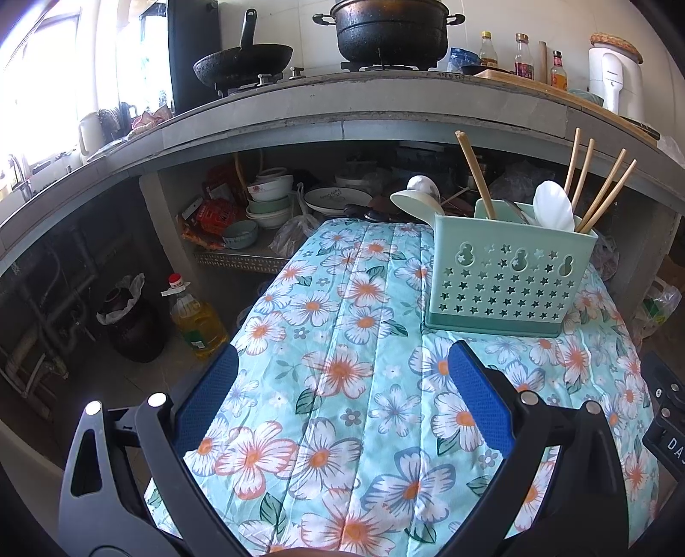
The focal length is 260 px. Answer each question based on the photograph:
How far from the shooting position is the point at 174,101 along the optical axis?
24.34 inches

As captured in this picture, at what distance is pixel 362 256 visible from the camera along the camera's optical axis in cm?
40.8

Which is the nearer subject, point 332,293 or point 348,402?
point 348,402

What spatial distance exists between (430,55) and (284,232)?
0.590 metres

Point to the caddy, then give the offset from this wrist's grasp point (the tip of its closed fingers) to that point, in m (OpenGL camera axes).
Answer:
[510, 279], offset (0.170, 0.028, -0.100)

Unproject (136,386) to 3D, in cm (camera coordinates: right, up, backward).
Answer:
(-80.3, -43.9, -70.6)

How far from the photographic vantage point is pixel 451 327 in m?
0.282

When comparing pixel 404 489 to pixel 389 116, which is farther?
pixel 389 116

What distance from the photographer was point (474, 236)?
220 millimetres

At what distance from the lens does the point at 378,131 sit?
1.288 ft

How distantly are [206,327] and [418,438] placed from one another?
80.6cm

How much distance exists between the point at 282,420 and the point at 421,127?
0.438 meters

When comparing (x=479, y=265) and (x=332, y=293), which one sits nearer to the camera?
(x=479, y=265)

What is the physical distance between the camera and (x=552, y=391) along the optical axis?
0.186 m

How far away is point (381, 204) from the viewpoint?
25.75 inches

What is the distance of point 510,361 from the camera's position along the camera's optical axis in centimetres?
22.4

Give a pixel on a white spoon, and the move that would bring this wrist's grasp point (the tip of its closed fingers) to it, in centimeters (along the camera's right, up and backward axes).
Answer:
(418, 195), offset (6.7, 10.4, -9.4)

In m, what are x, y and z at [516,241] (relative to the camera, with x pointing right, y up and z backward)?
(0.161, 0.029, -0.207)

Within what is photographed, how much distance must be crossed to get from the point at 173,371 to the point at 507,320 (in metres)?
1.022
